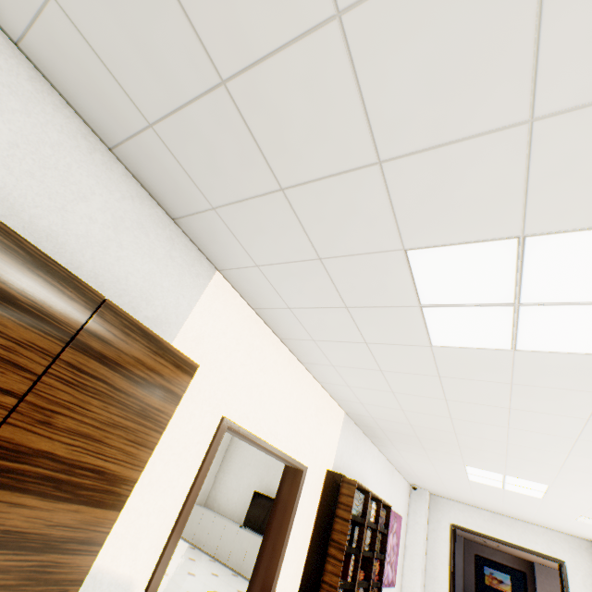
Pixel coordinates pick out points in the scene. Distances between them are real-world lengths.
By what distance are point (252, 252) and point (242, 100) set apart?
94cm

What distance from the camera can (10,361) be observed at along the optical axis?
98 centimetres

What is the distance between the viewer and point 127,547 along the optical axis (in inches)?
66.0

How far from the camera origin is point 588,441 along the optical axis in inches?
103

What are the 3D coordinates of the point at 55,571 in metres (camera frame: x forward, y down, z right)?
(1.06, 0.98, -0.86)

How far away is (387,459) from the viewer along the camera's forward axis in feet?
19.4

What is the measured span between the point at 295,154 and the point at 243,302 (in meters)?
1.47

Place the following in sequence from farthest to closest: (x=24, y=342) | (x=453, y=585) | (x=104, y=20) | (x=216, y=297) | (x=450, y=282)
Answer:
(x=453, y=585) > (x=216, y=297) > (x=450, y=282) > (x=104, y=20) > (x=24, y=342)

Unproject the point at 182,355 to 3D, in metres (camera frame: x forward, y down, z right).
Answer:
(1.53, 0.31, -0.59)

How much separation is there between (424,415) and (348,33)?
11.6 feet

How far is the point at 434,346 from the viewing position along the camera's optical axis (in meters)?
2.20

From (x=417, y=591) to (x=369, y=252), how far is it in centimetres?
828

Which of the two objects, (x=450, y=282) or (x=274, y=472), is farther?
(x=274, y=472)

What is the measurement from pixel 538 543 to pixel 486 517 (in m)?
0.94

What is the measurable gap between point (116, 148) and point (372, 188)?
1417mm

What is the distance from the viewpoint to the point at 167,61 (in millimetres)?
1188

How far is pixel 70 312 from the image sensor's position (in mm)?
1126

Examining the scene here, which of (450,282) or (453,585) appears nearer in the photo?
(450,282)

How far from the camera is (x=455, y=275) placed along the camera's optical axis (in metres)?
1.59

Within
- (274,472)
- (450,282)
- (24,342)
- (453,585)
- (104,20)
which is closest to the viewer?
(24,342)

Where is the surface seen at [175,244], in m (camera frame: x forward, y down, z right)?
(2.01, -0.35, -0.82)

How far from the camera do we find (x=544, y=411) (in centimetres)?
244

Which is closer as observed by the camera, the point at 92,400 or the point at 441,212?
the point at 92,400
